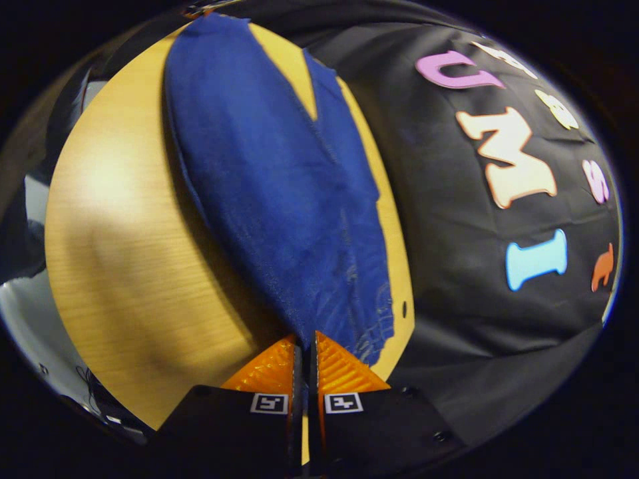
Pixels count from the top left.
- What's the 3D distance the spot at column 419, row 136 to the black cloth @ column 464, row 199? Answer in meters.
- Approx. 0.277 m
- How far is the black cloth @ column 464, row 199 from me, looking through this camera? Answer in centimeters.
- Approx. 52.9 cm
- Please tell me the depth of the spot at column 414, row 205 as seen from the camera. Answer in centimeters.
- Approx. 62.8 cm
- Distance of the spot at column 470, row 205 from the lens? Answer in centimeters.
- Approx. 52.1 cm
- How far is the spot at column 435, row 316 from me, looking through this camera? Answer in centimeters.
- Approx. 65.0 cm
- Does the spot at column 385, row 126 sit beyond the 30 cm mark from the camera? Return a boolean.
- True
